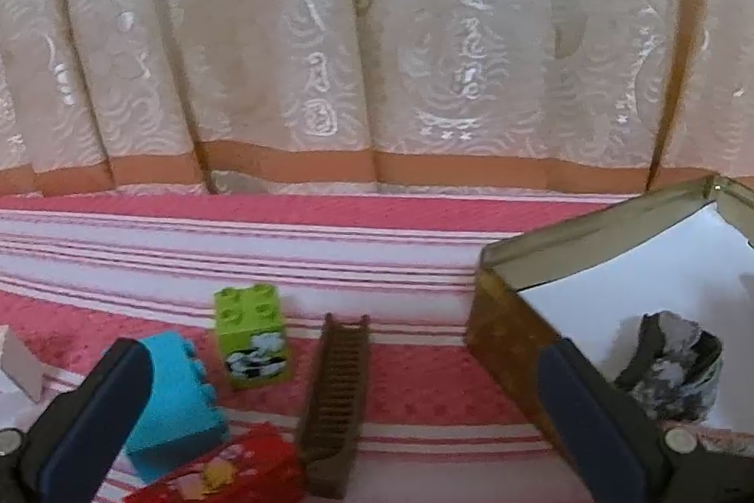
Would you say the green block at (252, 346) is wider than 7 cm? Format: JSON -> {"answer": false}
Roughly how far is the brown comb at (335, 405) from the blue block at (175, 405) in the actual scene (centimetres)? Format: JSON -> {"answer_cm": 6.7}
Nearer to camera: the red block at (216, 496), or the brown comb? Format: JSON -> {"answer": "red block"}
What's the z-distance of the gold tin from the camera (centimetres)? Format: JSON -> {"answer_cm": 18.9}
